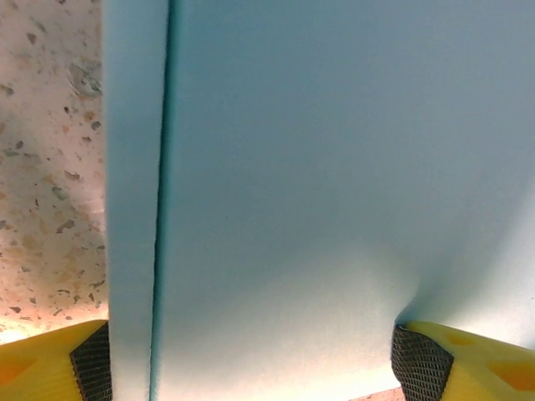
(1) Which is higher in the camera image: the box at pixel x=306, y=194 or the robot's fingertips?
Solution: The box at pixel x=306, y=194 is higher in the camera image.
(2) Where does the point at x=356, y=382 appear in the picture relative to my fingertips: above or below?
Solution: The point at x=356, y=382 appears below the fingertips in the picture.
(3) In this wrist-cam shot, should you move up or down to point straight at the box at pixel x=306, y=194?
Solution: Should be up.
